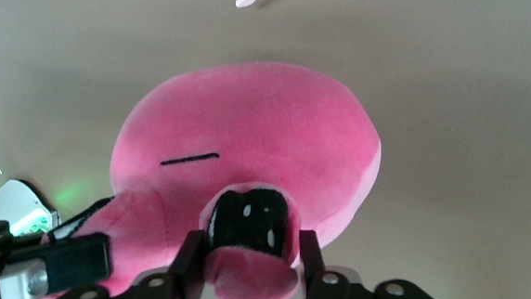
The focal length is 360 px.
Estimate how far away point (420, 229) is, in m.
0.527
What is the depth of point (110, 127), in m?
0.707
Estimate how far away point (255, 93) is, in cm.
22.6
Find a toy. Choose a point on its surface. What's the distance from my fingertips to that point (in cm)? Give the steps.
Where the fingertips would meet: pixel (251, 248), depth: about 16.4 cm
Toy: pixel (251, 153), depth: about 20.5 cm
Ahead = object depth - fingertip depth = 20.5 - 16.4 = 4.1 cm
Right of the fingertips: about -0.3 cm
Down from the fingertips: about -3.9 cm
Straight-line distance = sqrt(ahead^2 + right^2 + down^2) = sqrt(4.1^2 + (-0.3)^2 + (-3.9)^2) = 5.7 cm
